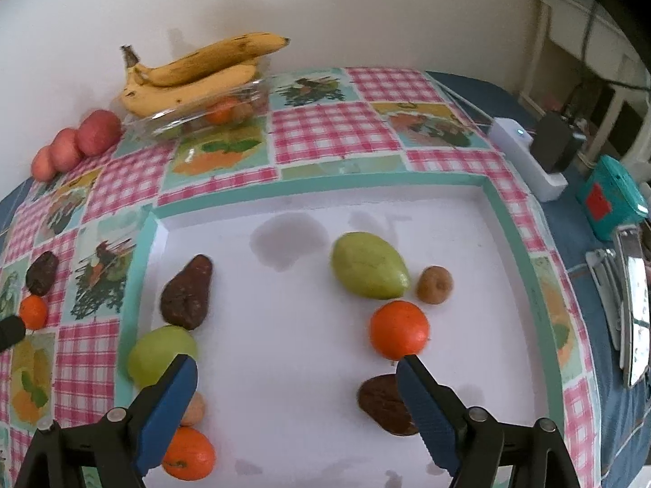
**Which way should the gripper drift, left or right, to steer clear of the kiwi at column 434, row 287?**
left

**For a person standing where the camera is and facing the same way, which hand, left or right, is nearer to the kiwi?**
right

